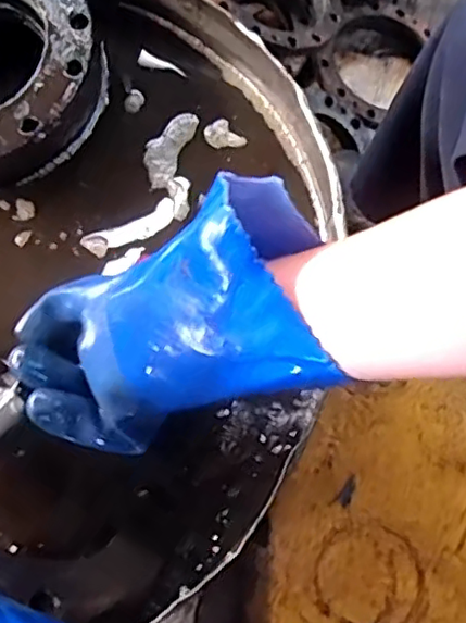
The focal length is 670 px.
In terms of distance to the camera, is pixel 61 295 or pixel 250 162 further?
pixel 250 162

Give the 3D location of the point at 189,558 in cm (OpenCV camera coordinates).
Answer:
(-2.9, 16.2, 45.4)

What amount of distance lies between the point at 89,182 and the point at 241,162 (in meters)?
0.12

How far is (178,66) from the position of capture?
569 mm

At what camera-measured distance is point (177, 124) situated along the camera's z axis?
541mm

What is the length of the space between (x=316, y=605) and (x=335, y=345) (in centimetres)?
53.7

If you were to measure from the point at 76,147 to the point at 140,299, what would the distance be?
0.25m

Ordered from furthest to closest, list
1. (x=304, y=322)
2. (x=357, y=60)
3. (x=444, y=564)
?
(x=357, y=60)
(x=444, y=564)
(x=304, y=322)

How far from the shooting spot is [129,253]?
1.696ft

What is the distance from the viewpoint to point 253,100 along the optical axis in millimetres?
546

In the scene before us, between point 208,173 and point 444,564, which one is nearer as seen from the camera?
point 208,173

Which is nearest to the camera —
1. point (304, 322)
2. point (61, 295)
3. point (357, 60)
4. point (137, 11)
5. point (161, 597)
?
point (304, 322)

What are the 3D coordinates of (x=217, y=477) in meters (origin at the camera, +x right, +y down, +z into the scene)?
(-0.011, 0.113, 0.467)

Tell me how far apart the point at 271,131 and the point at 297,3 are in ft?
1.51

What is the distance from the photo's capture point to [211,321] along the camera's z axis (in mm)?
338

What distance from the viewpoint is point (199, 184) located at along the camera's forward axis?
0.53 m

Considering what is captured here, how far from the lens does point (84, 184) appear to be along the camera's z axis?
54.0 cm

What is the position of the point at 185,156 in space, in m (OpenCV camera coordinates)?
(-0.039, -0.127, 0.541)

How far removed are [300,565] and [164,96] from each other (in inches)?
20.66

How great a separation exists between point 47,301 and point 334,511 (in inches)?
19.50

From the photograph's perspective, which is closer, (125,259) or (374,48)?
(125,259)

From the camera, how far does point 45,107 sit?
0.49 metres

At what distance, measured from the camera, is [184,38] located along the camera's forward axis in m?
0.57
